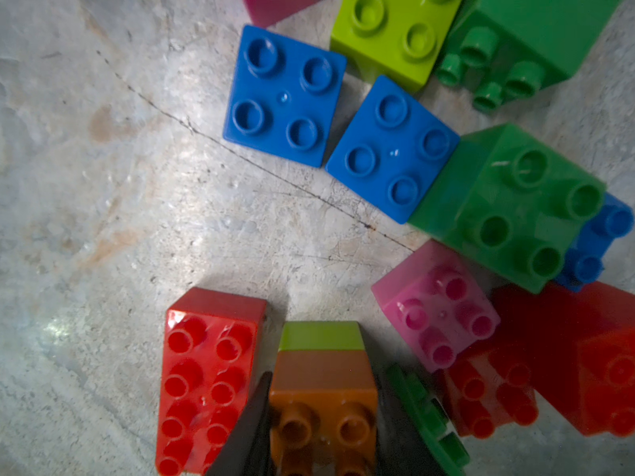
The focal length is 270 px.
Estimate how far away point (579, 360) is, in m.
0.079
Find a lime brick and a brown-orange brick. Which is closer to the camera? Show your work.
Lime brick: at (321, 335), depth ≈ 10.3 cm
Brown-orange brick: at (323, 382), depth ≈ 7.9 cm
Comparison: 7.9 < 10.3
Closer: brown-orange brick
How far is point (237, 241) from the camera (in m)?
0.105
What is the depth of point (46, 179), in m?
0.099
